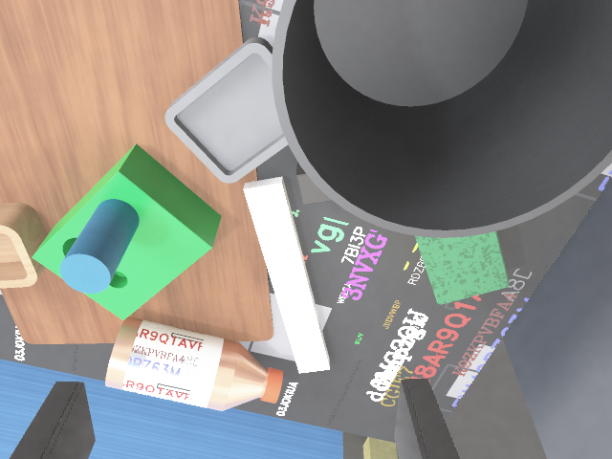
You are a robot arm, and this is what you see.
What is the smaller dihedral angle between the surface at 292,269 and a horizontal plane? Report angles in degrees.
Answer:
0 deg
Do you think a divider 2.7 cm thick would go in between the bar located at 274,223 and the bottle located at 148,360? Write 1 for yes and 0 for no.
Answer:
0
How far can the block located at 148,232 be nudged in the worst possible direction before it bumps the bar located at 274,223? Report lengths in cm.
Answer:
2.7 cm
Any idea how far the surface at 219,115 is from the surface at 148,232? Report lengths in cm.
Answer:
10.0 cm
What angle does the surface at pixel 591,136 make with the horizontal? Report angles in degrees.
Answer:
90 deg
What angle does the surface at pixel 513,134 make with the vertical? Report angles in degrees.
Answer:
4 deg
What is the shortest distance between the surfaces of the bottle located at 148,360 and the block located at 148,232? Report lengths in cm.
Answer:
2.0 cm
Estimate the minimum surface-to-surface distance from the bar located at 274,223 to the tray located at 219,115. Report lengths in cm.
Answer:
1.0 cm
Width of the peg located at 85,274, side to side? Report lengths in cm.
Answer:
3.1 cm
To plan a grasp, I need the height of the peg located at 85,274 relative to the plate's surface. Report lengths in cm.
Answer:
6.6 cm
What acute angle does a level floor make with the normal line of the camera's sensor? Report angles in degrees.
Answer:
56 deg
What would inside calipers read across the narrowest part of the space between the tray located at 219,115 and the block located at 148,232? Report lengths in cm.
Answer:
3.1 cm
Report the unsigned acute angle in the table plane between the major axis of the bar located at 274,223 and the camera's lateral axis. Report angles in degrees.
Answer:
78 deg
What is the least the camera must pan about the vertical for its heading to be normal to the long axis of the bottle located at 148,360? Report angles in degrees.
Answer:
17 deg
